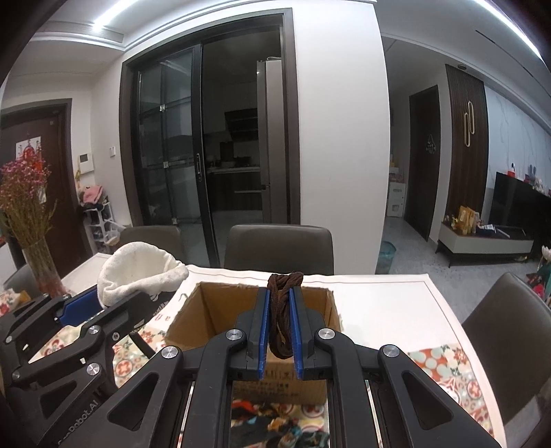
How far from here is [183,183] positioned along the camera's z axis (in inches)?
61.88

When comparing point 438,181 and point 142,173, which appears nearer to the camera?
point 142,173

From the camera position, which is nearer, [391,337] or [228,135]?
[391,337]

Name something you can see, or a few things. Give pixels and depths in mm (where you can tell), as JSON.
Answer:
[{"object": "mitt", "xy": [138, 276]}, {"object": "dark brown knitted cloth", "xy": [281, 310], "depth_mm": 113}]

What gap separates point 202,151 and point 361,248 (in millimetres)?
1367

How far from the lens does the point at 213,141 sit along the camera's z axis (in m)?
3.355

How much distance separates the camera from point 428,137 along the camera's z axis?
212.7 centimetres

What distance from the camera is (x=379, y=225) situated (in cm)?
135.3

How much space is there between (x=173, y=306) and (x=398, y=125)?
153.87 inches

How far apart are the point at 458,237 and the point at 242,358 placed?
93.66 inches

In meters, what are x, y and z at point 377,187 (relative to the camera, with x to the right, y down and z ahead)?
(0.643, -0.322, 1.254)

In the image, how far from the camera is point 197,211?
166.8 cm

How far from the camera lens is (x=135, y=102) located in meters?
1.283

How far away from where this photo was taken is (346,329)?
0.424 meters

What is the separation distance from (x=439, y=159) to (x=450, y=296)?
65.24 inches

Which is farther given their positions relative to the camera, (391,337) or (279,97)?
(279,97)

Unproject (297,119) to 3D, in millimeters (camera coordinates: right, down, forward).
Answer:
(114, -729, 1163)

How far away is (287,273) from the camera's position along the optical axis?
2.281 feet
